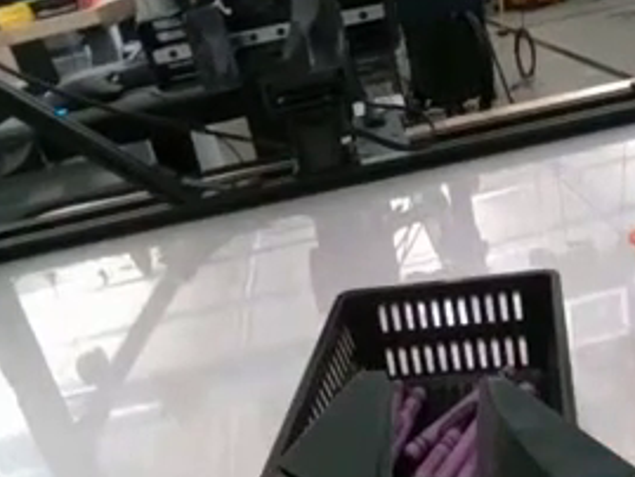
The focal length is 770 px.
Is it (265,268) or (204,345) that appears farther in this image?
(265,268)

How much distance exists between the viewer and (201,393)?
0.45 metres

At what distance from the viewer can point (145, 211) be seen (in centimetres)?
76.9

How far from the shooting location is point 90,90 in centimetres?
115.4

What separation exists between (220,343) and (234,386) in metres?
0.06

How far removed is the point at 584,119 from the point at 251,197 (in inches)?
13.41

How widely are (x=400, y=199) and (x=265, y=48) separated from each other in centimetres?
18.9

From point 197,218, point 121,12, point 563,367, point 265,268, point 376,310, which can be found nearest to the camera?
point 563,367

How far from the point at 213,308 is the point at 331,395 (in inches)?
8.51

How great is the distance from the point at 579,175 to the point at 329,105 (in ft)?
0.78

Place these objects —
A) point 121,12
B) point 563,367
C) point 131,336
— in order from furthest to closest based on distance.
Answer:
point 121,12
point 131,336
point 563,367

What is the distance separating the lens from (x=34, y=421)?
1.505 ft

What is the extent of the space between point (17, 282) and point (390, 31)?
15.66 inches

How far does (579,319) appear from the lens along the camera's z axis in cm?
42.6

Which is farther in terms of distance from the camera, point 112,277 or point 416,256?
point 112,277

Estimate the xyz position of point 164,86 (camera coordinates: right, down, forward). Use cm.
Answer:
(-11.9, -11.9, 61.4)

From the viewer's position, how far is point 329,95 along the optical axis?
28.39 inches

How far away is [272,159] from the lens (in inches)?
31.65

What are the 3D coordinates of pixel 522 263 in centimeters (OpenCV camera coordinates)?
(14.0, 1.7, 51.1)

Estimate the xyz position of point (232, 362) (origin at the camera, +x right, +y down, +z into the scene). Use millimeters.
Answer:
(-52, 77, 474)

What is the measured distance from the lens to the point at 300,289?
0.56 meters

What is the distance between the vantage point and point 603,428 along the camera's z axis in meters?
0.33

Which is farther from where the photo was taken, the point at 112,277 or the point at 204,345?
the point at 112,277
